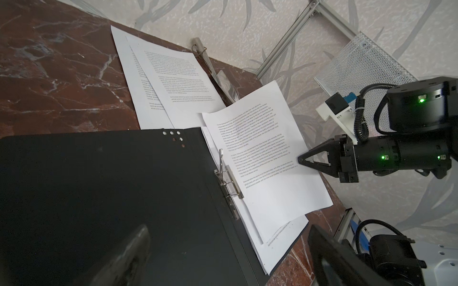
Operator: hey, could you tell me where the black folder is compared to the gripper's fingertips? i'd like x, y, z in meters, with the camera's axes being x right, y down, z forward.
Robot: (-0.180, 0.001, 0.109)
